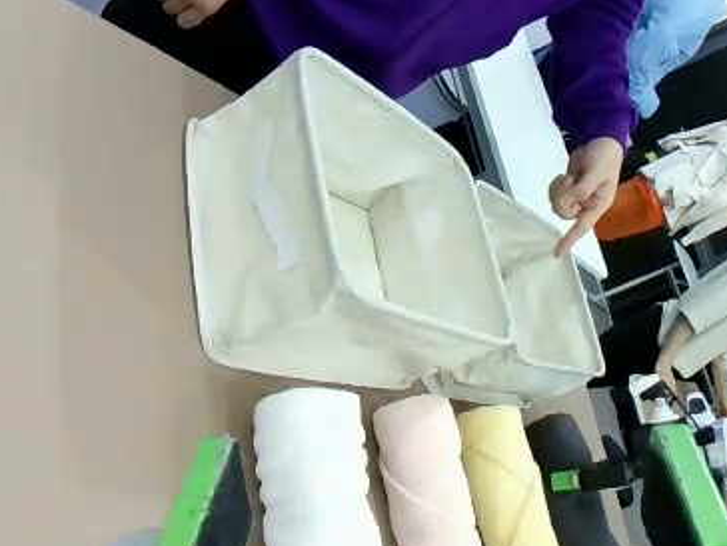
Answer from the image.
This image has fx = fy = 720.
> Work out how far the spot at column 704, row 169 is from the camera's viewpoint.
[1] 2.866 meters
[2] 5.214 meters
1
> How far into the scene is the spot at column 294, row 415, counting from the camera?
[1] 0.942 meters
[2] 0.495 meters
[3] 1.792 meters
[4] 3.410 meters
2
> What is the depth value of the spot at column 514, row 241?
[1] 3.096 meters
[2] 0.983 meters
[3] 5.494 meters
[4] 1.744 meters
2
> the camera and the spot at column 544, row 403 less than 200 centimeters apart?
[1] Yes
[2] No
1
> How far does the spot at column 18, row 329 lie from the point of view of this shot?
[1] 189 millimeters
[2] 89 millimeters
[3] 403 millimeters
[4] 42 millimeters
3
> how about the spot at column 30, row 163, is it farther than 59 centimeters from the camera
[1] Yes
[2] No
2
